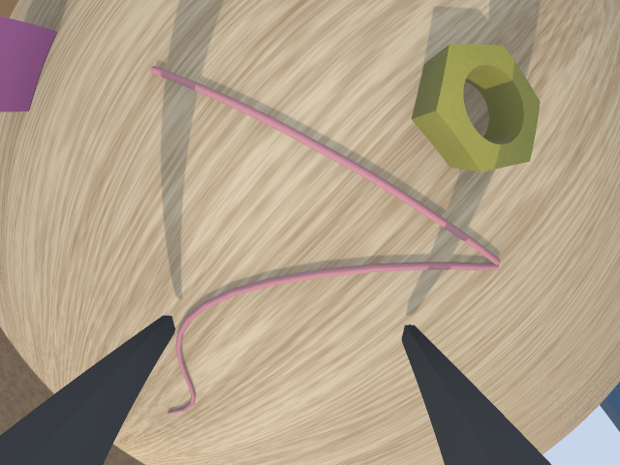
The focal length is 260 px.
For the spot at pixel (x=348, y=312) versus the nut at pixel (x=500, y=99), closer to the camera is the nut at pixel (x=500, y=99).
The spot at pixel (x=428, y=444) appears at a camera distance of 13.8 centimetres.
As the crow flies, the spot at pixel (x=302, y=294) to the nut at pixel (x=500, y=99) is 10.4 centimetres.
From the viewpoint of this photo, the spot at pixel (x=284, y=261) is 9.3 centimetres away.
Measured point to point, the spot at pixel (x=348, y=312) and the spot at pixel (x=428, y=444) are 16.2 centimetres apart.
From the viewpoint of this photo, the spot at pixel (x=285, y=437) is 13.3 centimetres away.
In camera coordinates, the spot at pixel (x=302, y=294) has a depth of 9.7 centimetres.
